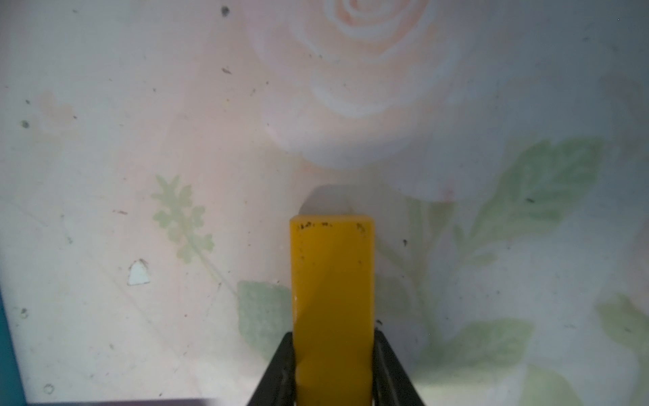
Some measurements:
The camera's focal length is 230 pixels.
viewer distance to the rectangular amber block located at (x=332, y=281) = 8 cm
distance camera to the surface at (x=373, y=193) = 9 cm
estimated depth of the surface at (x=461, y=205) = 9 cm
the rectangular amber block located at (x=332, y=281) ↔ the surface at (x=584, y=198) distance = 10 cm
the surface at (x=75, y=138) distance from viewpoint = 9 cm
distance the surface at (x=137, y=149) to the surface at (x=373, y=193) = 10 cm
